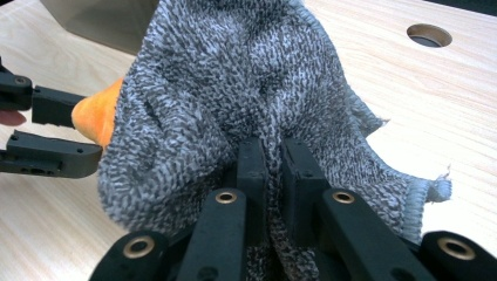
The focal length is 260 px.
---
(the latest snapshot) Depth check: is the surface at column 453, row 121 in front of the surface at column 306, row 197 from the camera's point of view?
No
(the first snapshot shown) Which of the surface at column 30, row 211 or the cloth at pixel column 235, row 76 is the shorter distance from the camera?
cloth at pixel column 235, row 76
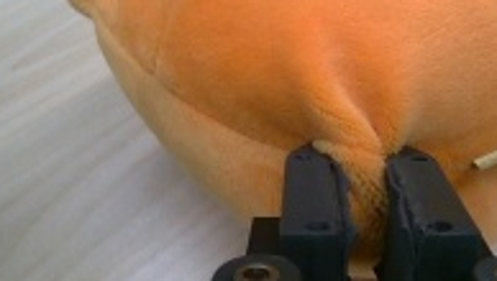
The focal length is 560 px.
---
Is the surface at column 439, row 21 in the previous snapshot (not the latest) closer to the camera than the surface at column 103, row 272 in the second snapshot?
No
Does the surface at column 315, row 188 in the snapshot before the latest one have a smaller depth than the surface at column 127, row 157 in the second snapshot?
Yes
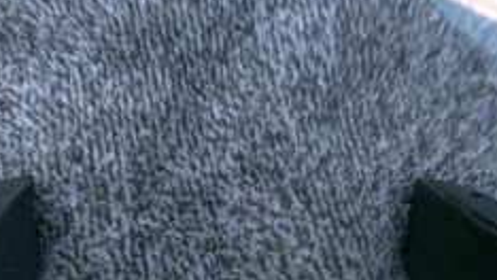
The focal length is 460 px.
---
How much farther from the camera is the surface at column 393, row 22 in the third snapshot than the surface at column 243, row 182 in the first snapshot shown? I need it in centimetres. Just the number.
3.2
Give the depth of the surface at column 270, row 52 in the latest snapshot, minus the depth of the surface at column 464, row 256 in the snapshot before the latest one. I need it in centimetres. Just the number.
2.4
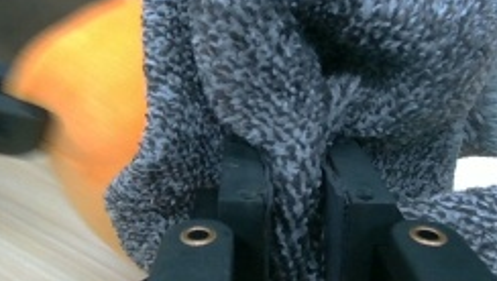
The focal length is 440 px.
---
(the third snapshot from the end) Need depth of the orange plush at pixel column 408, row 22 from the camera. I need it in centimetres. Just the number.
10.8
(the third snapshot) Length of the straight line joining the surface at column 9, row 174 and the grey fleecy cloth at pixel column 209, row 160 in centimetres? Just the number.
3.9
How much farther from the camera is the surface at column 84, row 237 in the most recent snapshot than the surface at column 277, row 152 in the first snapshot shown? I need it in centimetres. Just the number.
15.2
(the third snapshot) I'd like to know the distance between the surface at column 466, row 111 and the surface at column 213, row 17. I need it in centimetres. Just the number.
5.5
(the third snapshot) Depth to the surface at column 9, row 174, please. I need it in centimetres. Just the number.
8.4
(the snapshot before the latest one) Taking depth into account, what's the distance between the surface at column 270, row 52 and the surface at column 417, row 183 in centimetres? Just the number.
3.8
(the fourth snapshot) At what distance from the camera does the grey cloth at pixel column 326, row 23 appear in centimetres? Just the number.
8.3
